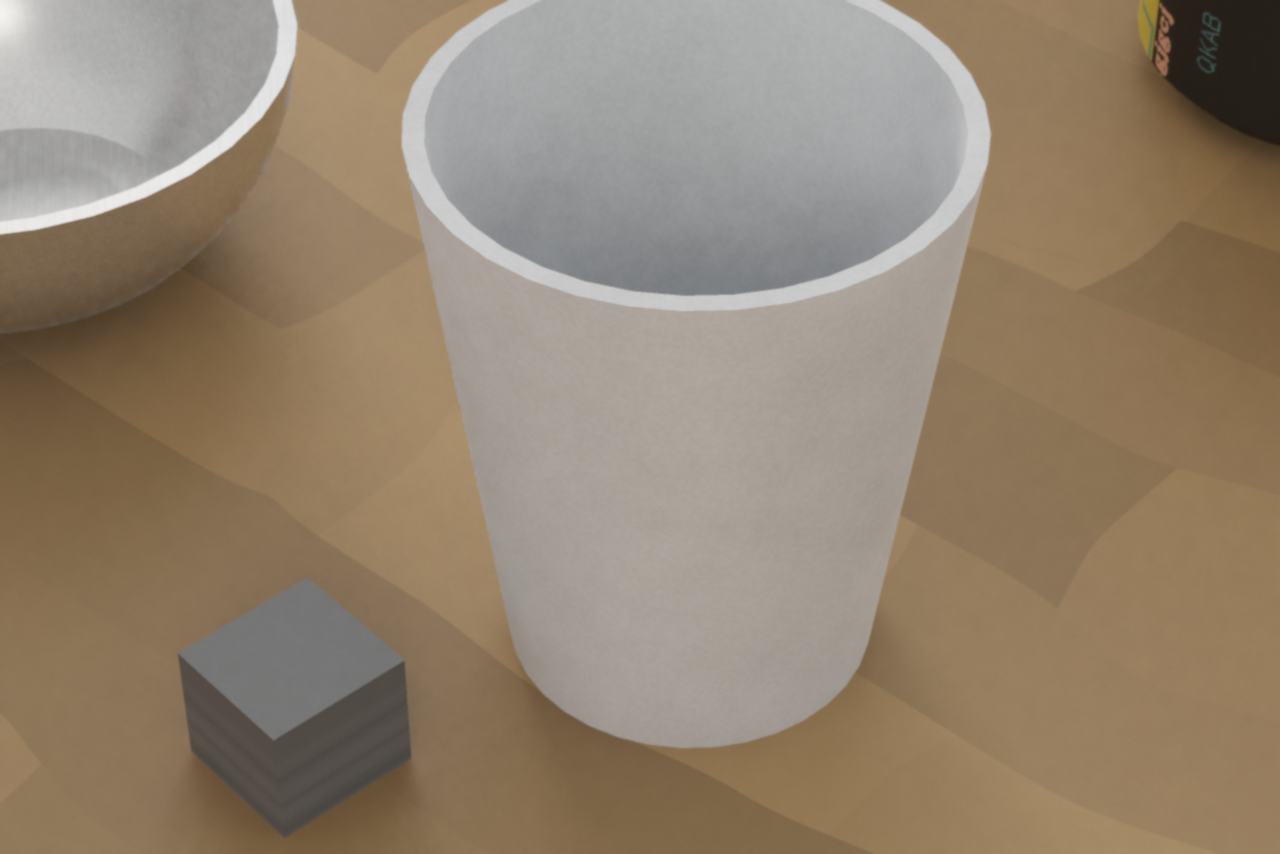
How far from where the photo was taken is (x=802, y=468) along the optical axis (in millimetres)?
436

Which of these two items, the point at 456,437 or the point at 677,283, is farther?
the point at 456,437

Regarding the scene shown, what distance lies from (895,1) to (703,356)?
0.23 meters

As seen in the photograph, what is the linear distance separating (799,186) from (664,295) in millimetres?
75

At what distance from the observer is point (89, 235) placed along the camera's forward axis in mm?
511

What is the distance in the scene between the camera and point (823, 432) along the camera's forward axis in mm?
432

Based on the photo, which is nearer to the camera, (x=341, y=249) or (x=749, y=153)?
(x=749, y=153)

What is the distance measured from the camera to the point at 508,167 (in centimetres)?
46.9

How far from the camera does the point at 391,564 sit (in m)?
0.51

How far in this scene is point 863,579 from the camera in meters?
0.47

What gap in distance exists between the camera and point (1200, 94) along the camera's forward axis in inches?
23.15

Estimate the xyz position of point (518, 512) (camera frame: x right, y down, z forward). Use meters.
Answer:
(-0.017, 0.012, 0.456)

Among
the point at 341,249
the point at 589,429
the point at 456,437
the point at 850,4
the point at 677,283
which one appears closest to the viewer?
the point at 589,429

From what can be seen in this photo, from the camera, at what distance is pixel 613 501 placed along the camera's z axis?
17.30 inches

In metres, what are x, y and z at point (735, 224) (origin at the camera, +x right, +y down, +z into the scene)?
(0.014, -0.031, 0.488)

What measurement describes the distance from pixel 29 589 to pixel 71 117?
11.7cm

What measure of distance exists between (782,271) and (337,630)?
0.284 feet
